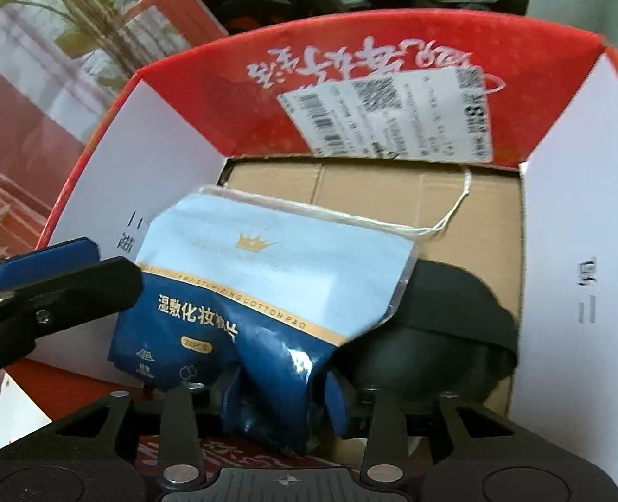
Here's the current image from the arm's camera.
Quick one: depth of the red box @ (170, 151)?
The red box @ (170, 151) sits about 24.6 centimeters away.
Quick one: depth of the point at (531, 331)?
The point at (531, 331) sits about 14.9 centimeters away.
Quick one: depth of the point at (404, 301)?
The point at (404, 301) sits about 17.7 centimeters away.
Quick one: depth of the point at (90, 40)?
The point at (90, 40) sits about 38.3 centimeters away.
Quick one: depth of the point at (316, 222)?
The point at (316, 222) sits about 20.3 centimeters away.
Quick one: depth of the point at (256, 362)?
The point at (256, 362) sits about 14.3 centimeters away.
